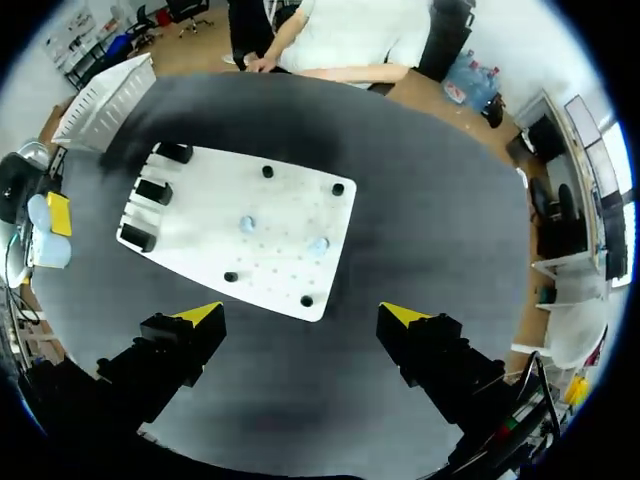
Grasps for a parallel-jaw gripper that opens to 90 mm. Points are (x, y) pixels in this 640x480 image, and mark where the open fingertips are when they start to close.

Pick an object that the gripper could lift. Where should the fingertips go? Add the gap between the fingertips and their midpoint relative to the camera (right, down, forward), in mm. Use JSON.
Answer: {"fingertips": [[160, 190], [185, 208]], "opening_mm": 53, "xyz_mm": [-163, -41, 214]}

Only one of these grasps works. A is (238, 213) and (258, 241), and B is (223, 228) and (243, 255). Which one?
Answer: A

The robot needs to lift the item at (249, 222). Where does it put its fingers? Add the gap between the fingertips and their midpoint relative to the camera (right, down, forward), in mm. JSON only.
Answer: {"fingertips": [[232, 209], [267, 242]], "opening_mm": 54, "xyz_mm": [-62, -8, 216]}

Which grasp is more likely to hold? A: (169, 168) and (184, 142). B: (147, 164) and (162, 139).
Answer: A

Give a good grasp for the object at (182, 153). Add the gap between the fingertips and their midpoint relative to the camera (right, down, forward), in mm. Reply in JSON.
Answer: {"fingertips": [[170, 169], [184, 142]], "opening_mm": 43, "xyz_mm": [-175, -104, 230]}

